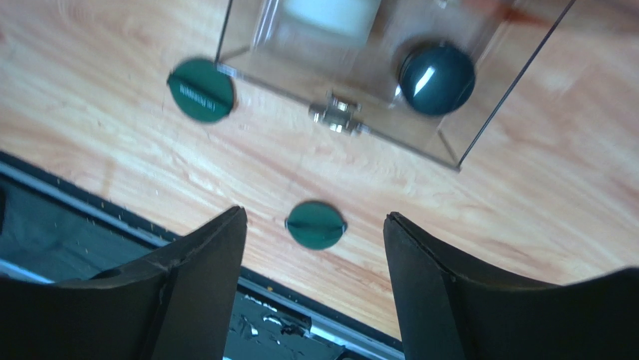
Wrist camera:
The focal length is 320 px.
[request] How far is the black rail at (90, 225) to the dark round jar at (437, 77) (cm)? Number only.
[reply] 36.8
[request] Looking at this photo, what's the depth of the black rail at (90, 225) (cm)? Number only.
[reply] 34.5
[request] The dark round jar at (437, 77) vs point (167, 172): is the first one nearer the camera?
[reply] Yes.
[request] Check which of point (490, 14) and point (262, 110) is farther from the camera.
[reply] point (262, 110)
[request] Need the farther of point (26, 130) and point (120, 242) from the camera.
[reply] point (120, 242)
